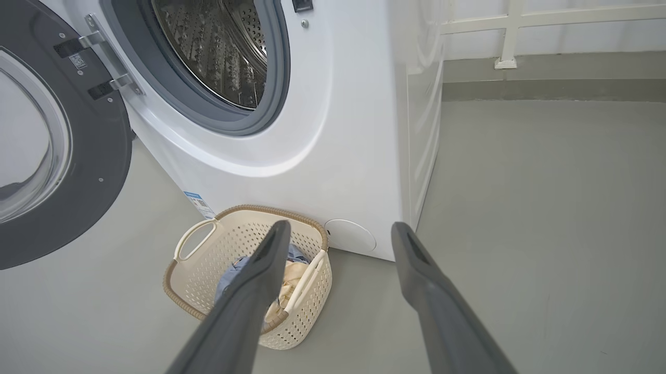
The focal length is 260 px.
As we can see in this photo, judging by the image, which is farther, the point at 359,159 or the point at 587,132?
the point at 587,132

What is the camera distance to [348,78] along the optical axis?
282 mm

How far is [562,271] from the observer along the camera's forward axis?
0.425 m

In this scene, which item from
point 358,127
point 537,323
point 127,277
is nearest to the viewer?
point 358,127

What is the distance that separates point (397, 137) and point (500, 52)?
2.825 feet

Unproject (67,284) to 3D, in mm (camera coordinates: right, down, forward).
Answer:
(-736, 278, 682)

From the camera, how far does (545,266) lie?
44.0 centimetres

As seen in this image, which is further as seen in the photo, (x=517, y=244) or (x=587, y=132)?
(x=587, y=132)

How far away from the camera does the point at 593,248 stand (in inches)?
17.29

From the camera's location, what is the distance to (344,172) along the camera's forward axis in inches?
15.07

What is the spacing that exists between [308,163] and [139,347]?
51.3 cm

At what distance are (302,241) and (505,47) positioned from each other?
90.8 centimetres

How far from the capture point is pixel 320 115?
339 millimetres

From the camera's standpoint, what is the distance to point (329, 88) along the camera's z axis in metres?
0.304

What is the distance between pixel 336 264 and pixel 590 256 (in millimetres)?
456

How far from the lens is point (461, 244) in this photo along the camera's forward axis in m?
0.509

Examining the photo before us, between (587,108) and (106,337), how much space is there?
1388 millimetres

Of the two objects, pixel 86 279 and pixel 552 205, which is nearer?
pixel 552 205

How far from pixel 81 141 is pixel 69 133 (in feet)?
0.066

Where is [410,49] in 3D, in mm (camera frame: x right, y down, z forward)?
(89, -153, 289)

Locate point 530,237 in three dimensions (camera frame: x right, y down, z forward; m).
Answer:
(0.381, 0.100, 0.486)

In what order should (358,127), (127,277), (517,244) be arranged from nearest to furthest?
(358,127) → (517,244) → (127,277)

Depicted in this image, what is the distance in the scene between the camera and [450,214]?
0.571 m
